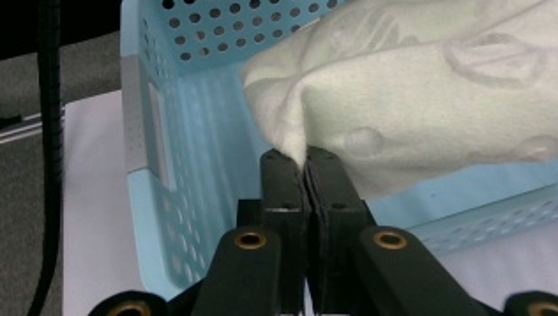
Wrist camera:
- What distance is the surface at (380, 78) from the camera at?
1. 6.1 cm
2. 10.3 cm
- 2
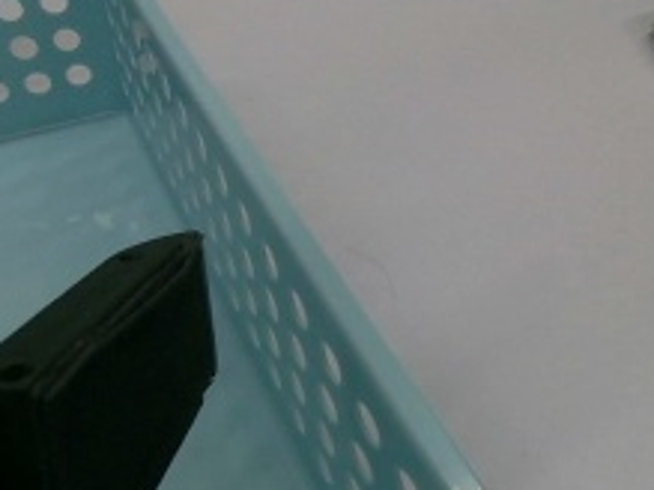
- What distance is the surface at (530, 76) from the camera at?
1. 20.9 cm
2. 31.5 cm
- 2
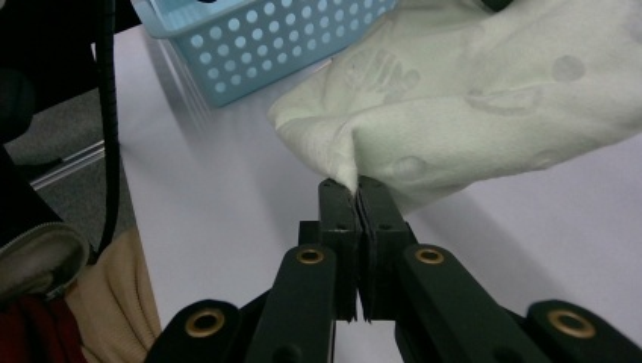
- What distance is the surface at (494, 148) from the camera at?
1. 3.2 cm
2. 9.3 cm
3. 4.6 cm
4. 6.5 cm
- 2
